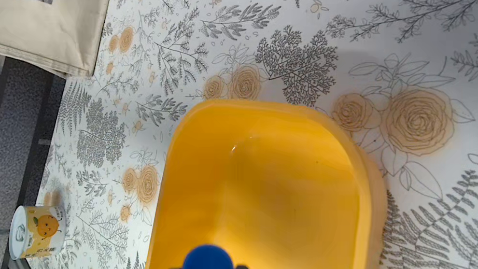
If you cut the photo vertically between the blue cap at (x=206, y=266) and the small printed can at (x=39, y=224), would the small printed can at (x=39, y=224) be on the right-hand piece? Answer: No.
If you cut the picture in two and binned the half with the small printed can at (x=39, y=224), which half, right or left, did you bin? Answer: Left.
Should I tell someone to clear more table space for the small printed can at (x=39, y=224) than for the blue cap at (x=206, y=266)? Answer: Yes.
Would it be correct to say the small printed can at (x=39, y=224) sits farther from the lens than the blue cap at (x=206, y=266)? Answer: Yes.
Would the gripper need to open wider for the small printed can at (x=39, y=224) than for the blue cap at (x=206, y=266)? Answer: Yes.
